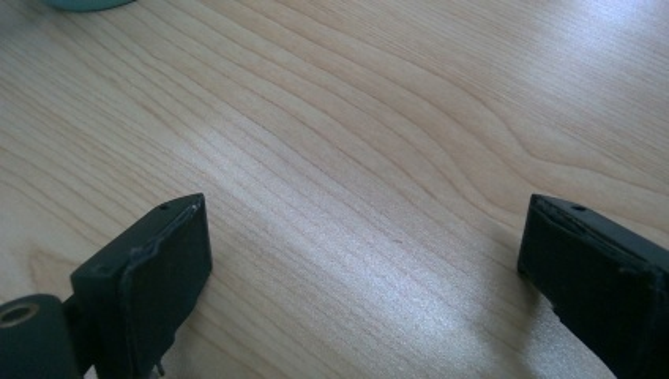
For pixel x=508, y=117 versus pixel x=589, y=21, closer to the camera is pixel x=508, y=117.
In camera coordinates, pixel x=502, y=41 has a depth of 14.2 centimeters.
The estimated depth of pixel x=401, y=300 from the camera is 9.5 centimeters.
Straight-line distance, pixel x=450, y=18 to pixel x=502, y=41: 2.5 centimeters.
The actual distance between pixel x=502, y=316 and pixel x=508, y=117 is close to 7.0 centimeters.
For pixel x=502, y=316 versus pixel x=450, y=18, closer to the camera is pixel x=502, y=316.
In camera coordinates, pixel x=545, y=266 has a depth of 7.7 centimeters.
